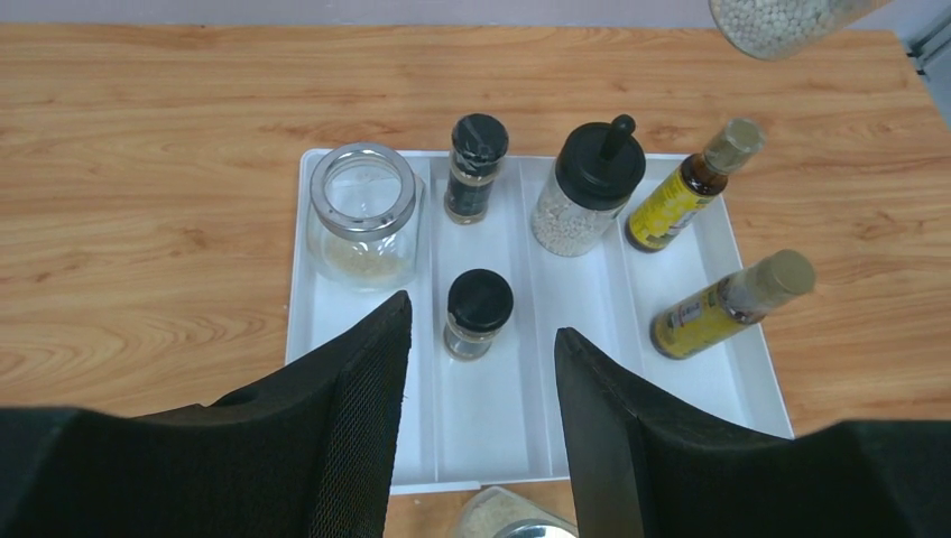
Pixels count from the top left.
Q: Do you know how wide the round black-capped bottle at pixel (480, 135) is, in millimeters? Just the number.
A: 36
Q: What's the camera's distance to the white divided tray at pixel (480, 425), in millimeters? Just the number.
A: 374
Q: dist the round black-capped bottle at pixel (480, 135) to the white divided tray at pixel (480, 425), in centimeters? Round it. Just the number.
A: 22
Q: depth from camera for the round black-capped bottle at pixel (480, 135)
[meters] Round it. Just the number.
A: 0.34
